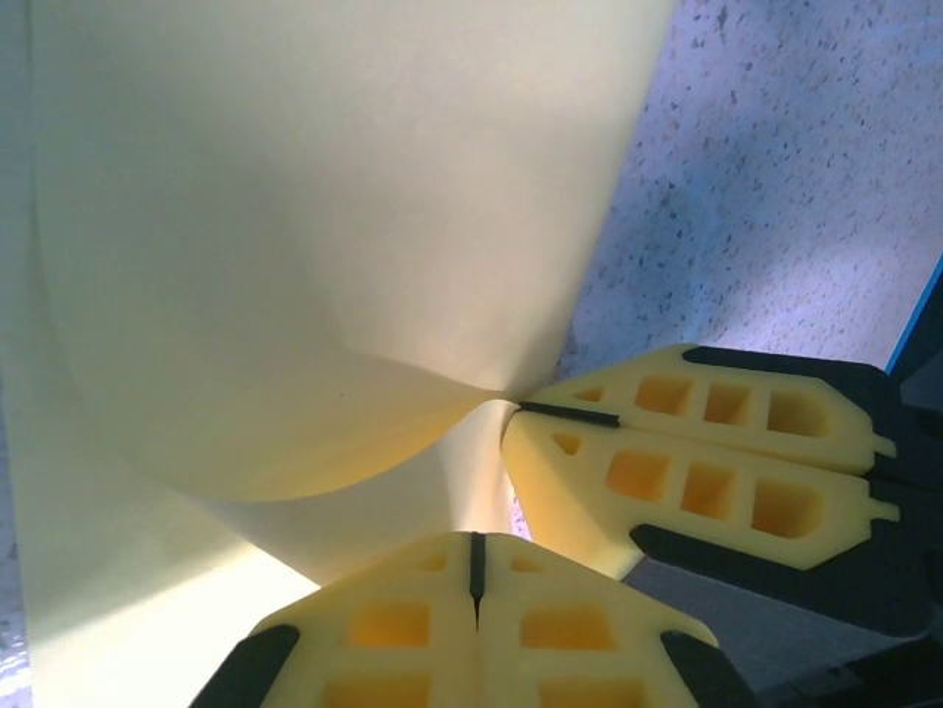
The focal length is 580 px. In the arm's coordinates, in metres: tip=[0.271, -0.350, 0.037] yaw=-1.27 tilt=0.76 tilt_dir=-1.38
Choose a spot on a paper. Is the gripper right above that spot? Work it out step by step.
Paper: pixel (324, 236)
Where the gripper would land: (391, 486)
Offset right in the picture ≈ -0.006 m
Offset up in the picture ≈ 0.051 m
Picture right, in the arm's axes = (cos(yaw), sin(yaw)) = (cos(-1.27), sin(-1.27)) = (0.296, -0.955)
Picture up, in the arm's axes = (-sin(yaw), cos(yaw)) = (0.955, 0.296)
Move = offset right * picture right + offset up * picture up = -0.006 * (0.296, -0.955) + 0.051 * (0.955, 0.296) = (0.047, 0.021) m
New position = tip + move = (0.271, -0.350) + (0.047, 0.021) = (0.318, -0.329) m
Length of the move = sqrt(0.047^2 + 0.021^2) = 0.051 m
Lined up (within 0.02 m)? 0.051 >= 0.02, so no
